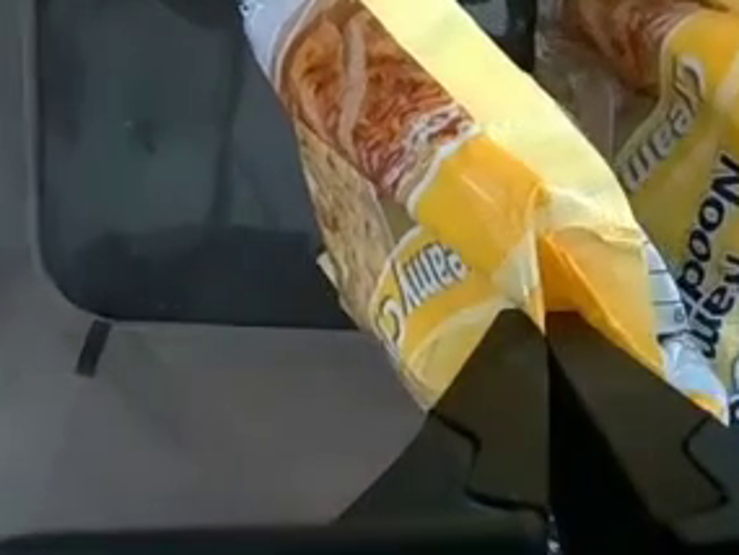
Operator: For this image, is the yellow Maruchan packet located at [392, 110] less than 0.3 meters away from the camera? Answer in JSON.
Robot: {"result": true}
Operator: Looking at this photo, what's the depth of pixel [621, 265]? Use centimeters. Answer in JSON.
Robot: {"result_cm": 10}
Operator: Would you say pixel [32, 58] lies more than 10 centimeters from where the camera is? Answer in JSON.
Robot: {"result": true}
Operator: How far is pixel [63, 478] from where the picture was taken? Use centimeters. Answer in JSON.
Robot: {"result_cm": 27}
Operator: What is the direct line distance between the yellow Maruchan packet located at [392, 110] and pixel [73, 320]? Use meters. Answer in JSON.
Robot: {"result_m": 0.16}
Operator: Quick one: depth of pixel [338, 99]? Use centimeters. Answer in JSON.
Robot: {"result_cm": 12}
